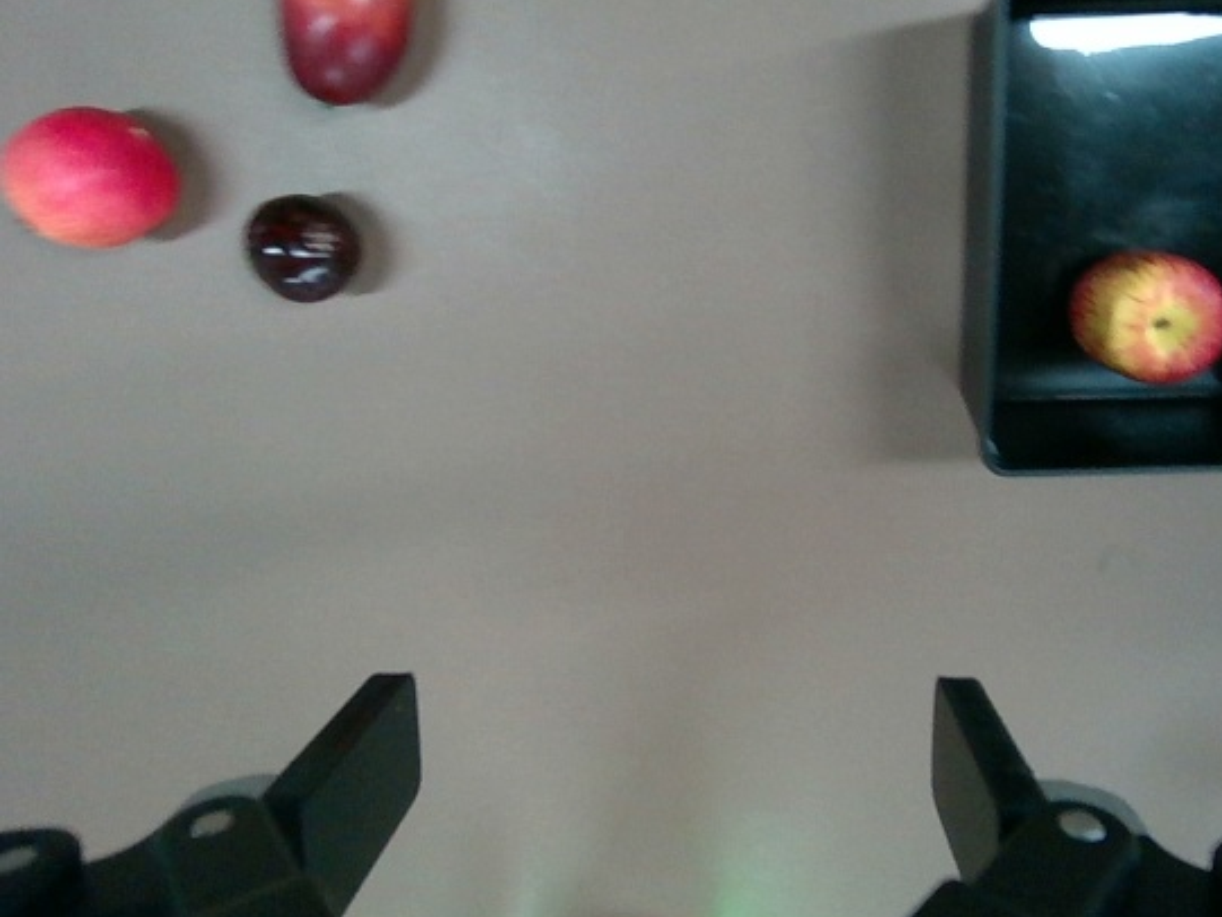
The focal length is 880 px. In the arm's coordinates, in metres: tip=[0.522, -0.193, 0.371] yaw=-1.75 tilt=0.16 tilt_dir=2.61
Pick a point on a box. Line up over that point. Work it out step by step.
Box: at (1126, 120)
Where the gripper would land: (747, 345)
Gap right in the image ~ 0.211 m
Gap up in the image ~ 0.127 m
Image right, in the arm's axes = (cos(yaw), sin(yaw)) = (cos(-1.75), sin(-1.75)) = (-0.178, -0.984)
Image up, in the arm's axes = (-sin(yaw), cos(yaw)) = (0.984, -0.178)
Move = gap right * image right + gap up * image up = 0.211 * (-0.178, -0.984) + 0.127 * (0.984, -0.178) = (0.087, -0.230) m
Goal = tip + move = (0.522, -0.193) + (0.087, -0.230) = (0.609, -0.423) m
Distance to move = sqrt(0.087**2 + (-0.230)**2) = 0.246 m
Lined up already (within 0.02 m)? 0.246 >= 0.02, so no
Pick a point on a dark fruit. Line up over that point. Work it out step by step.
Dark fruit: at (303, 245)
Where the gripper would land: (747, 345)
Gap right in the image ~ -0.240 m
Gap up in the image ~ 0.067 m
Image right, in the arm's axes = (cos(yaw), sin(yaw)) = (cos(-1.75), sin(-1.75)) = (-0.178, -0.984)
Image up, in the arm's axes = (-sin(yaw), cos(yaw)) = (0.984, -0.178)
Move = gap right * image right + gap up * image up = -0.240 * (-0.178, -0.984) + 0.067 * (0.984, -0.178) = (0.109, 0.224) m
Goal = tip + move = (0.522, -0.193) + (0.109, 0.224) = (0.631, 0.031) m
Distance to move = sqrt(0.109**2 + 0.224**2) = 0.249 m
Lined up already (within 0.02 m)? 0.249 >= 0.02, so no
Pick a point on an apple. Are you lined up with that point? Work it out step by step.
Apple: at (1146, 308)
Where the gripper would land: (747, 345)
Gap right in the image ~ 0.207 m
Gap up in the image ~ 0.031 m
Image right, in the arm's axes = (cos(yaw), sin(yaw)) = (cos(-1.75), sin(-1.75)) = (-0.178, -0.984)
Image up, in the arm's axes = (-sin(yaw), cos(yaw)) = (0.984, -0.178)
Move = gap right * image right + gap up * image up = 0.207 * (-0.178, -0.984) + 0.031 * (0.984, -0.178) = (-0.006, -0.209) m
Goal = tip + move = (0.522, -0.193) + (-0.006, -0.209) = (0.516, -0.402) m
Distance to move = sqrt((-0.006)**2 + (-0.209)**2) = 0.209 m
Lined up (within 0.02 m)? 0.209 >= 0.02, so no
